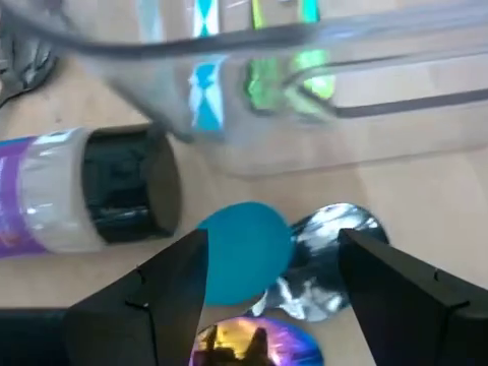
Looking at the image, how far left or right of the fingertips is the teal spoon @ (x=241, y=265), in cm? 1.0 cm to the left.
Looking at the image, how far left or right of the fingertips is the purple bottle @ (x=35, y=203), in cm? 7.8 cm to the left.
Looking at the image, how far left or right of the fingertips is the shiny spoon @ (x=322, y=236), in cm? 2.0 cm to the right.
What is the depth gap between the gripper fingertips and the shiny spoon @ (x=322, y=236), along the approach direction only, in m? Around 0.011 m forward.
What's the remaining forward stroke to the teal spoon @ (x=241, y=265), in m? Approx. 0.006 m.
